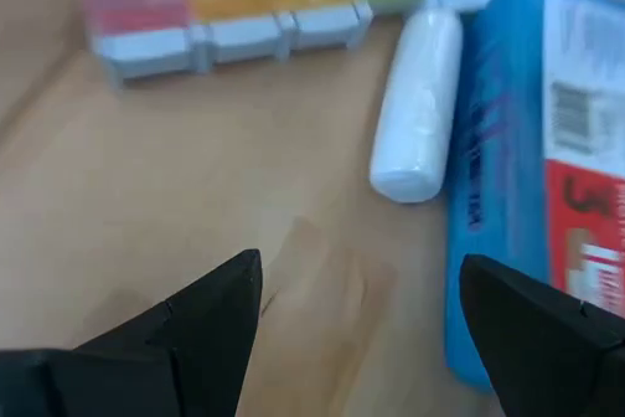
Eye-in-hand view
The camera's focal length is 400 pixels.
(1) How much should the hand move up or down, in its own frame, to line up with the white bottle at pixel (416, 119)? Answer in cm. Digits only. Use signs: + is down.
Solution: -3.2
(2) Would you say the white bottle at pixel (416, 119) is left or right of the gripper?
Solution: right
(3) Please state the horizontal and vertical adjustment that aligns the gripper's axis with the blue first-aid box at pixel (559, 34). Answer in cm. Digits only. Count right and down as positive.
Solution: 7.4, -6.2
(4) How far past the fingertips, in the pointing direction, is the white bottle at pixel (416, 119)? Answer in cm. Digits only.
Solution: 5.0
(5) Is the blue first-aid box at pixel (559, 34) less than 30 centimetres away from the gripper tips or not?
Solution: Yes
